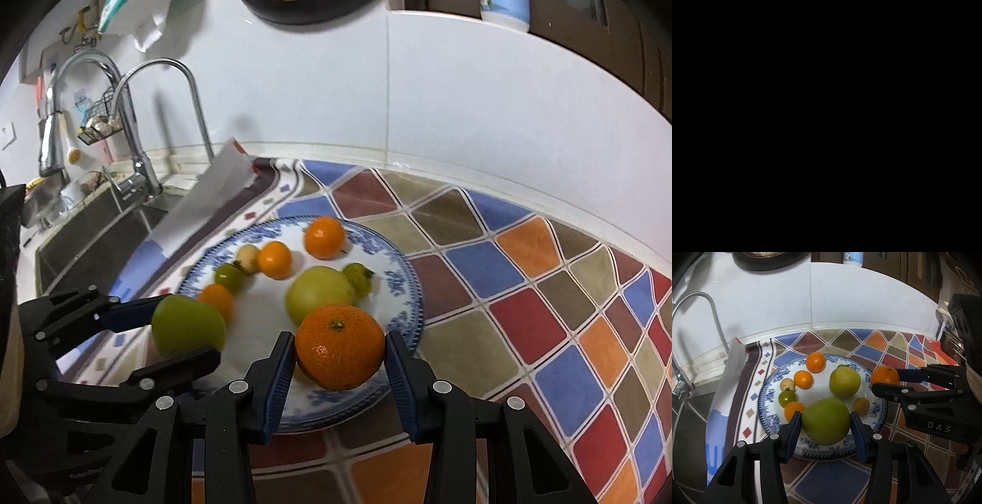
Estimate the real-world distance between the plate at (x=881, y=415) and the green fruit at (x=825, y=421). Answer in mm. Answer: 110 millimetres
I'd like the distance from the camera to the point at (x=819, y=451). Answer in mm. Answer: 125 millimetres
farther from camera: the plate at (x=881, y=415) than the green fruit at (x=825, y=421)? Answer: yep
